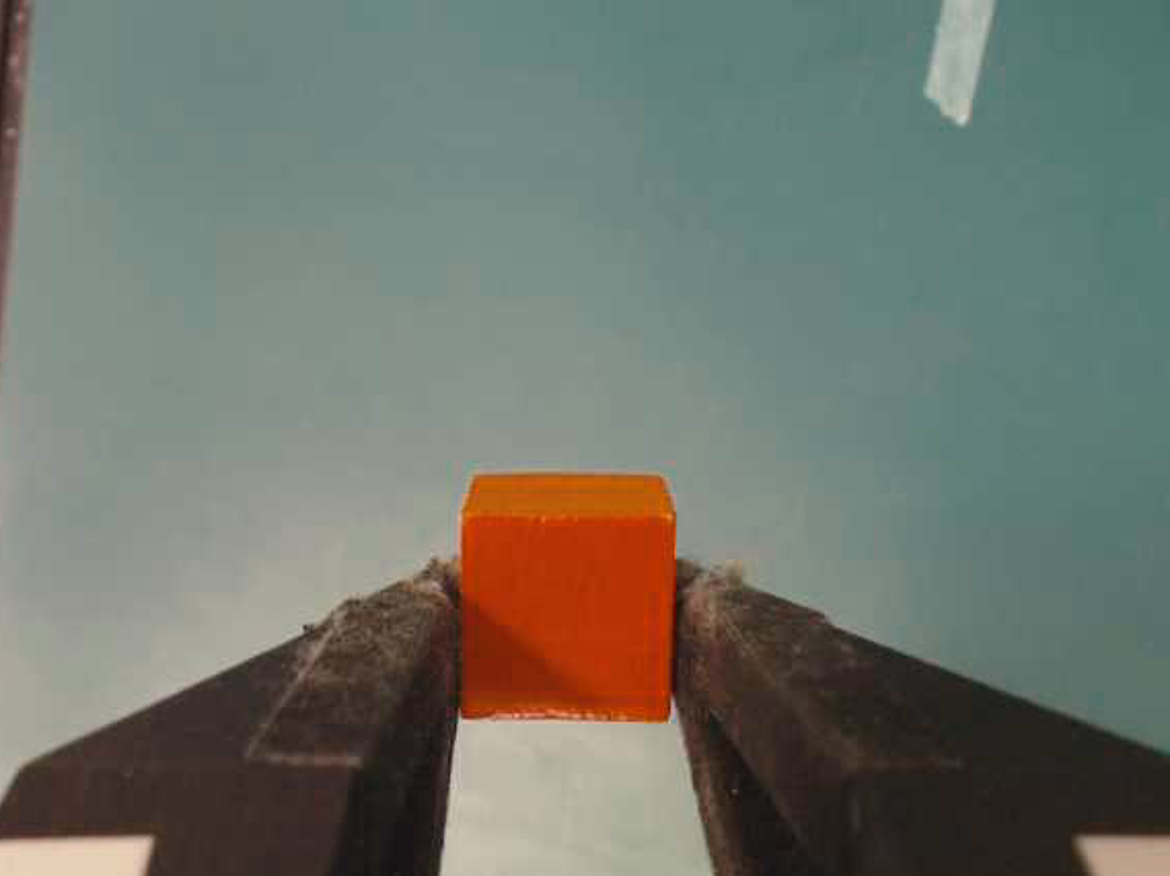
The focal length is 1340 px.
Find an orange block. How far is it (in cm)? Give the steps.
Pixel: (566, 595)
Endpoints: (567, 473), (567, 718)
Size in the image = 718 - 473 = 245 px
Real size ≈ 2.7 cm
Distance from the camera = focal length * real size / size in the image = 1340 * 2.7 / 245 = 14.8 cm
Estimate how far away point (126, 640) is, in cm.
38.5
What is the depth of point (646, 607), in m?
0.135
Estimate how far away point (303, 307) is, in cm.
35.2
